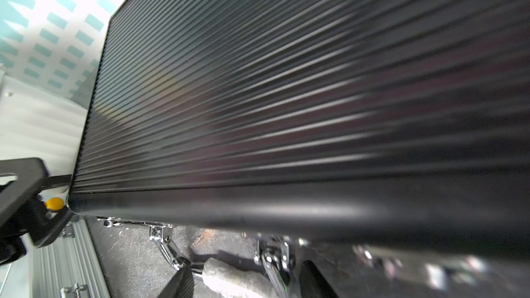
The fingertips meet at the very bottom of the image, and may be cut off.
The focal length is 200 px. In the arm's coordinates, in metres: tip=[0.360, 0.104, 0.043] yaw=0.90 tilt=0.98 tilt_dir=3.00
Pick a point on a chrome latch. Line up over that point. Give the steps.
Chrome latch: at (274, 265)
Spot straight below the gripper: (268, 277)
Offset right in the image ≈ 0.005 m
Offset up in the image ≈ 0.007 m
Image right, in the arm's axes = (cos(yaw), sin(yaw)) = (cos(0.90), sin(0.90)) = (0.622, 0.783)
Image up, in the arm's axes = (-sin(yaw), cos(yaw)) = (-0.783, 0.622)
Move = offset right × image right + offset up × image up = 0.005 × (0.622, 0.783) + 0.007 × (-0.783, 0.622) = (-0.002, 0.008) m
Target = tip + move = (0.360, 0.104) + (-0.002, 0.008) = (0.358, 0.112) m
Length of the move = √((-0.002)² + 0.008²) = 0.008 m
Lined up already (within 0.02 m)? 0.008 < 0.02, so yes
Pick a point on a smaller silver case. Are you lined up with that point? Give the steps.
Smaller silver case: at (62, 274)
Spot straight below the gripper: (268, 277)
Offset right in the image ≈ -0.240 m
Offset up in the image ≈ -0.016 m
Image right, in the arm's axes = (cos(yaw), sin(yaw)) = (cos(0.90), sin(0.90)) = (0.622, 0.783)
Image up, in the arm's axes = (-sin(yaw), cos(yaw)) = (-0.783, 0.622)
Move = offset right × image right + offset up × image up = -0.240 × (0.622, 0.783) + (-0.016) × (-0.783, 0.622) = (-0.137, -0.198) m
Target = tip + move = (0.360, 0.104) + (-0.137, -0.198) = (0.223, -0.094) m
Length of the move = √((-0.137)² + (-0.198)²) = 0.241 m
Lined up (within 0.02 m)? 0.241 ≥ 0.02, so no
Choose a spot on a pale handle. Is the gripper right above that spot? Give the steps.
Pale handle: at (230, 281)
Spot straight below the gripper: (268, 277)
Offset right in the image ≈ -0.028 m
Offset up in the image ≈ -0.005 m
Image right, in the arm's axes = (cos(yaw), sin(yaw)) = (cos(0.90), sin(0.90)) = (0.622, 0.783)
Image up, in the arm's axes = (-sin(yaw), cos(yaw)) = (-0.783, 0.622)
Move = offset right × image right + offset up × image up = -0.028 × (0.622, 0.783) + (-0.005) × (-0.783, 0.622) = (-0.014, -0.025) m
Target = tip + move = (0.360, 0.104) + (-0.014, -0.025) = (0.346, 0.079) m
Length of the move = √((-0.014)² + (-0.025)²) = 0.029 m
Lined up (within 0.02 m)? 0.029 ≥ 0.02, so no
